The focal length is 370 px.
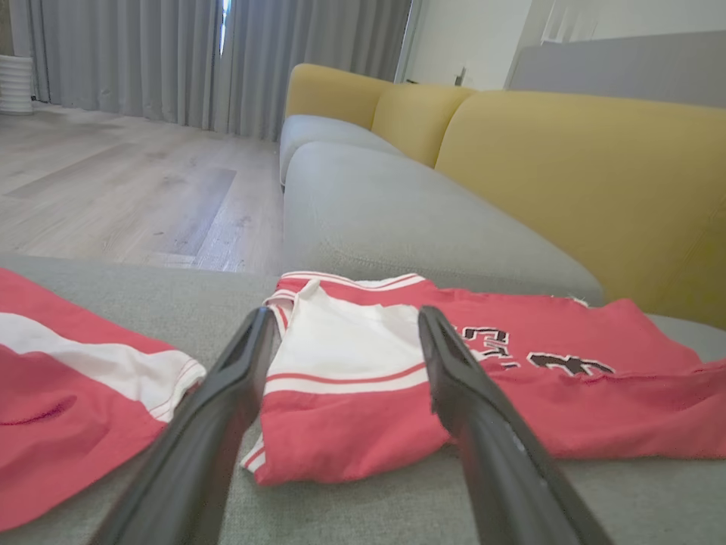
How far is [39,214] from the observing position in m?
1.135

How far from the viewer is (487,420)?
6.9 centimetres

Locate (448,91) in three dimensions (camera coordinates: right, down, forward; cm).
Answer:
(36.9, -78.0, 164.6)

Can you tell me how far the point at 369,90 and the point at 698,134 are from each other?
219.1 cm

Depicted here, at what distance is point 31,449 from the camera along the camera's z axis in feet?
0.457

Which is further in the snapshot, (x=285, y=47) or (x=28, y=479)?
(x=285, y=47)

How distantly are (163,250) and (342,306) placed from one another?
1017 millimetres

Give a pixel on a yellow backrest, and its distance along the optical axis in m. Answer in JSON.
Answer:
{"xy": [616, 197], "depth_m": 0.758}

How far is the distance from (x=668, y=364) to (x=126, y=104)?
3.788 meters

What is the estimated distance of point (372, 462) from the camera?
0.169m

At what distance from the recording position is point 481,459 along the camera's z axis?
6.5 centimetres

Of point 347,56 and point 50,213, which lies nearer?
point 50,213

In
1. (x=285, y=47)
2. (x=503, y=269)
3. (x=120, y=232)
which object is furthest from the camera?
(x=285, y=47)

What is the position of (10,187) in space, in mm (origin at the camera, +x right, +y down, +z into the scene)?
(-1310, -320, 1276)

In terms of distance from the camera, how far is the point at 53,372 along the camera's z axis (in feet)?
0.568

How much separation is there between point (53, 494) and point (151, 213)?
142.1 cm

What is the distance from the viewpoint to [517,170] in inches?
42.25

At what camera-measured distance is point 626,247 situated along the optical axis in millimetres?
720
